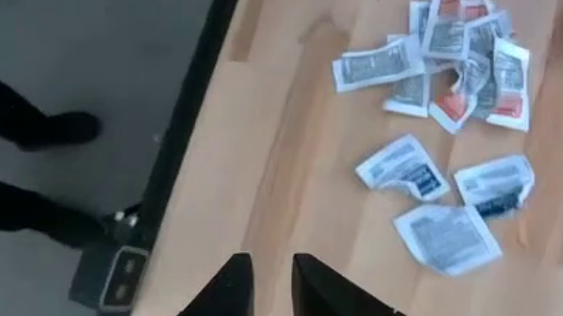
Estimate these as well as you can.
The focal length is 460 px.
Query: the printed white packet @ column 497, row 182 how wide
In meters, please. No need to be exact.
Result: 0.05 m
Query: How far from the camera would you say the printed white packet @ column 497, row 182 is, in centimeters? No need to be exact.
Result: 31 cm
